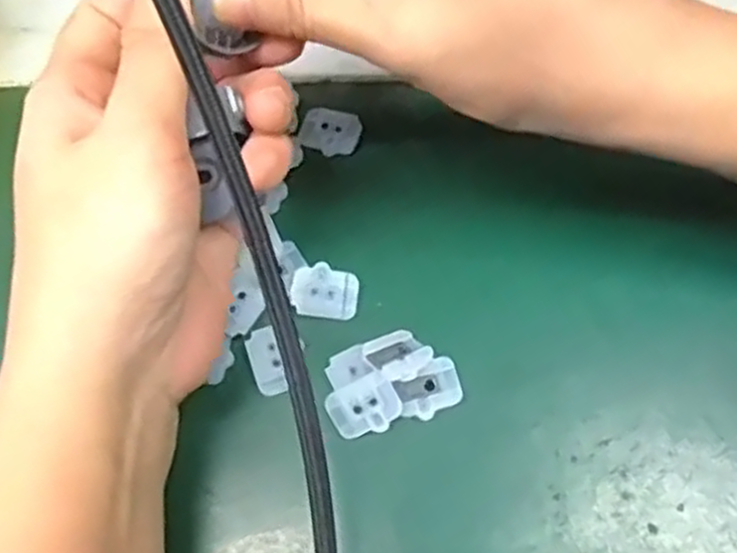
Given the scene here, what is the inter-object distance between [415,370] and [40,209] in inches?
4.60

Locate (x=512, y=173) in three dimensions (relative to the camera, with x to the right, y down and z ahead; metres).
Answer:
(0.049, -0.035, 0.269)

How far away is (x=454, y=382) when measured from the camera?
0.248m

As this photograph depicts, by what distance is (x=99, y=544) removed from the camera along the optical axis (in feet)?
0.609

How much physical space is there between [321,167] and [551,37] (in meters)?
0.113

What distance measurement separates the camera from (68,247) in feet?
0.610

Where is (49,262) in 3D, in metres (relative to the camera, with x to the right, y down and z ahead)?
(-0.076, -0.003, 0.187)

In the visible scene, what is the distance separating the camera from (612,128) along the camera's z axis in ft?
0.659

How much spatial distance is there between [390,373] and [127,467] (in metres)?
0.082

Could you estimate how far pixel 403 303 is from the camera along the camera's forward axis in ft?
0.859

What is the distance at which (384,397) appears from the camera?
0.240 m

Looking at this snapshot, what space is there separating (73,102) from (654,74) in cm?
14.9

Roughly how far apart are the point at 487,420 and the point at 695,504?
6.6 cm

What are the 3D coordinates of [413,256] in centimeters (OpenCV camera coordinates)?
(1.5, -0.7, 26.6)

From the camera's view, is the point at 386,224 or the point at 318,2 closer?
the point at 318,2

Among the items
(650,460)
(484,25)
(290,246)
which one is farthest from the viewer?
(290,246)

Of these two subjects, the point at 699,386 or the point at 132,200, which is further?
the point at 699,386

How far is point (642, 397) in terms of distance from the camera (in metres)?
0.253

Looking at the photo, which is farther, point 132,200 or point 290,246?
point 290,246

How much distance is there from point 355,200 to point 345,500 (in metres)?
0.101

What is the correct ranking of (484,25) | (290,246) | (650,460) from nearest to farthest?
(484,25) → (650,460) → (290,246)

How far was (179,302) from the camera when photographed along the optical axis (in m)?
0.201

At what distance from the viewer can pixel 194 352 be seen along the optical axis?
0.212m
